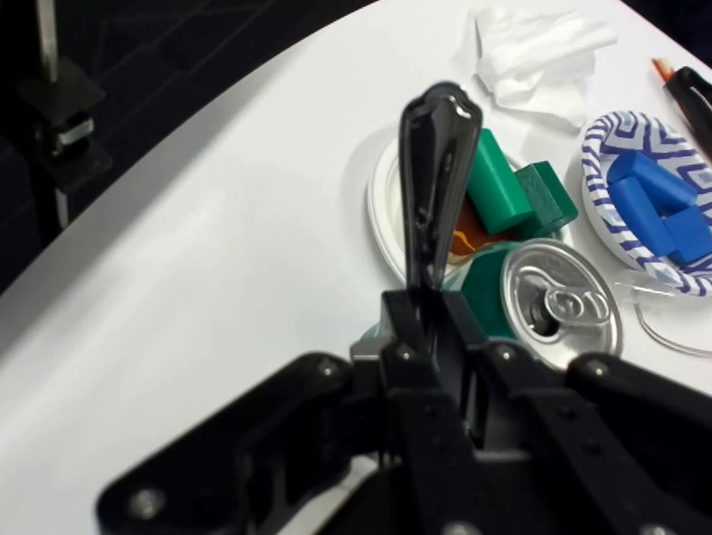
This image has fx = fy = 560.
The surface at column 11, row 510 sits 21.4 centimeters from the camera.
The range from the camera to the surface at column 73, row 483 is 22.6 centimeters.
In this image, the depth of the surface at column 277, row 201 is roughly 32.5 centimeters.
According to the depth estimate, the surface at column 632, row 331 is 40.4 centimeters from the camera.
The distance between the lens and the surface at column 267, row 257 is 30.7 centimeters.
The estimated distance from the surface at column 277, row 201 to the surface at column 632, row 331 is 26.7 centimeters.
